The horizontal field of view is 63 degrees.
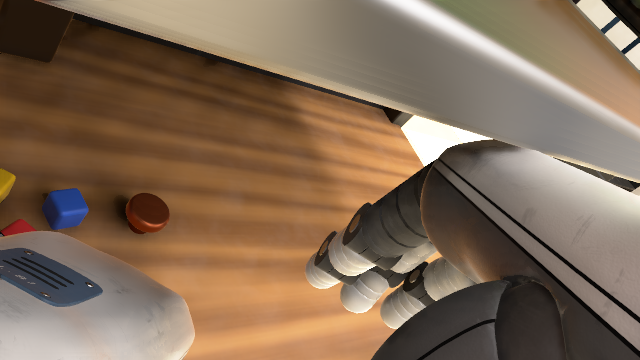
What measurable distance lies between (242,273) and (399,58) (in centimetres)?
47.5

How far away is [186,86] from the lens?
2.228 ft

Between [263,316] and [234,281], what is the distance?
0.046 metres

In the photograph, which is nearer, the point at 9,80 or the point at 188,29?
the point at 188,29

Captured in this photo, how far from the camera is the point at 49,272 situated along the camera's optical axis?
0.172m

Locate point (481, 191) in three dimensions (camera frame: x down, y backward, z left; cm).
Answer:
(0.3, -13.2, -4.1)

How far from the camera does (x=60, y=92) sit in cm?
53.4

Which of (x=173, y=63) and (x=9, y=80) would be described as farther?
(x=173, y=63)

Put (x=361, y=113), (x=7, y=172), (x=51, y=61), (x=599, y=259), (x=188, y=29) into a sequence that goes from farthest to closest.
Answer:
(x=361, y=113) > (x=51, y=61) > (x=7, y=172) > (x=599, y=259) > (x=188, y=29)

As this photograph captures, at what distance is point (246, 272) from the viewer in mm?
541

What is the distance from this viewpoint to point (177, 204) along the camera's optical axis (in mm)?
540

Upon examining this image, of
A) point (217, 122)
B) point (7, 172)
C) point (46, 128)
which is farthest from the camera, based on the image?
point (217, 122)

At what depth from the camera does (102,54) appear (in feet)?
2.010

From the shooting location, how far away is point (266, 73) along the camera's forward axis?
2.727 ft

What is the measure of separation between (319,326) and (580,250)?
48.9cm

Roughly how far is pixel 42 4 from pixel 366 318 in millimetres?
476

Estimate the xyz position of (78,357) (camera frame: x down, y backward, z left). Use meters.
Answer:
(0.047, -0.136, 0.063)

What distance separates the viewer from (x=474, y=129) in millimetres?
120

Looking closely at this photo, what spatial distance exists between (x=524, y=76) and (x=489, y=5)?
0.081ft

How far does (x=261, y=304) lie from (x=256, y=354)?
0.183 ft

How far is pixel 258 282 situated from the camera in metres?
0.543

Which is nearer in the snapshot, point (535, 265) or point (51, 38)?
point (535, 265)

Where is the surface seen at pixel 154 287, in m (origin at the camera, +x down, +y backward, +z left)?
(0.046, -0.221, 0.071)
